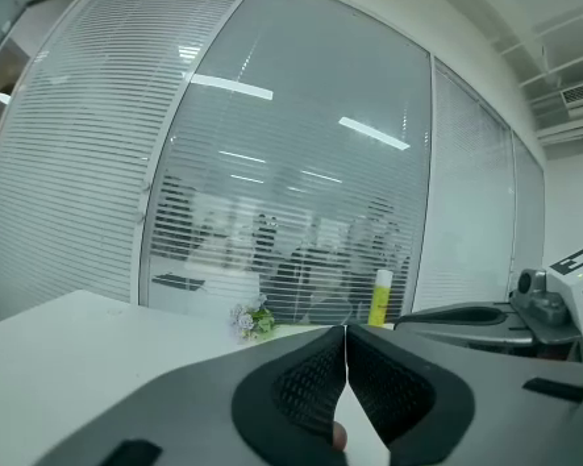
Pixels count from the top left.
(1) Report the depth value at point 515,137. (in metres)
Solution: 0.95
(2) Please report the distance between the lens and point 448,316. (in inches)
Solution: 5
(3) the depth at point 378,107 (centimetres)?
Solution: 72
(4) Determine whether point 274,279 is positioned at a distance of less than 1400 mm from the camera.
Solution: yes
